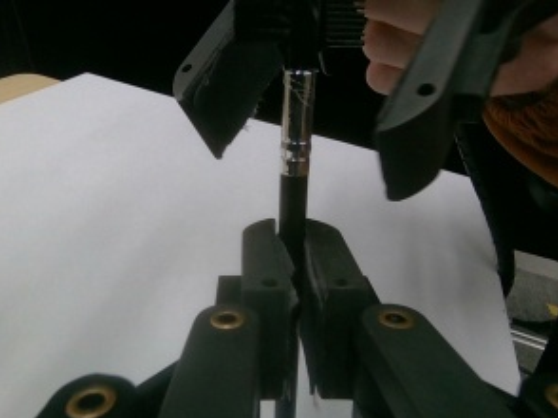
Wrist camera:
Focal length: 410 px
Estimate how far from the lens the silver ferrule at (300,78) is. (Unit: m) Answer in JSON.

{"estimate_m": 0.086}

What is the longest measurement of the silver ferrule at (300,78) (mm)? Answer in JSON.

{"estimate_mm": 22}

